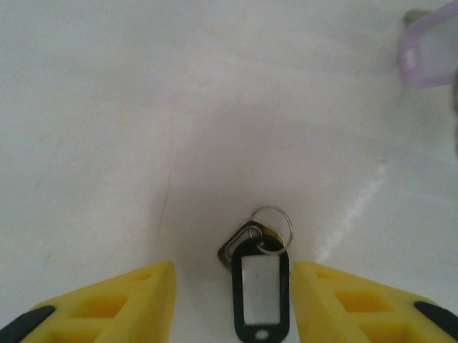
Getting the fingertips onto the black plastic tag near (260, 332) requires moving 0.4 inches right, 1.4 inches down and 0.2 inches forward.
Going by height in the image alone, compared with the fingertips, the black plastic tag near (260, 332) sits lower.
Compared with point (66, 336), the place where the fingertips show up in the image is higher.
